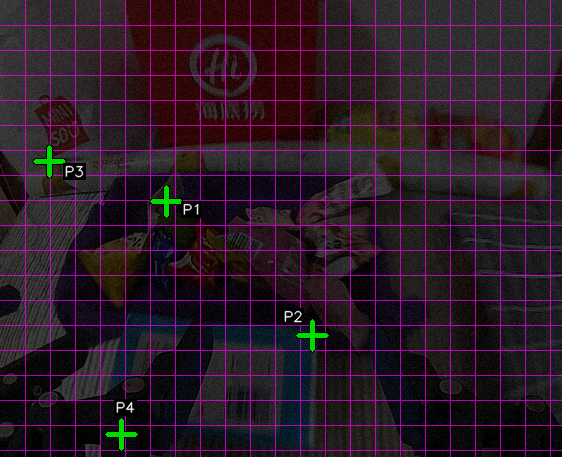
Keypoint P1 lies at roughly 0.32 m from the camera.
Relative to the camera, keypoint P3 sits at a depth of 0.40 m.
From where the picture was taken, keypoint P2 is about 0.21 m away.
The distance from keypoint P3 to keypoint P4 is 0.51 m.
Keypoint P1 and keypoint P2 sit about 0.21 m from each other.
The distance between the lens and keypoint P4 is 0.05 m.
